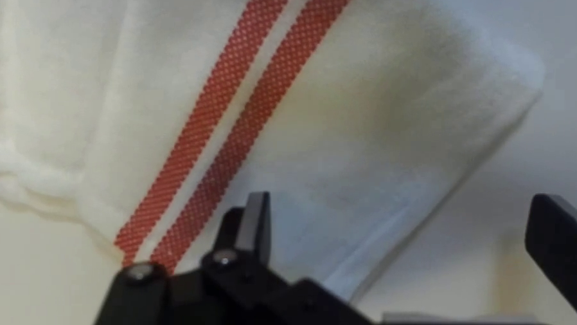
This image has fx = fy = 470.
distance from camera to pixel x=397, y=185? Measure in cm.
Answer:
Roughly 17.1cm from the viewpoint.
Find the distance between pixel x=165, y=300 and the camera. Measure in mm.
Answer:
103mm.
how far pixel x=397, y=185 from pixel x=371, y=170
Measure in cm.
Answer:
About 1.1cm, straight-line.
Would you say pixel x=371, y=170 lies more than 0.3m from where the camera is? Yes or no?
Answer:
No
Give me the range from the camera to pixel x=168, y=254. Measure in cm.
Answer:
18.5cm.
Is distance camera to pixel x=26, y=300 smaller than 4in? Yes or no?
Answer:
No
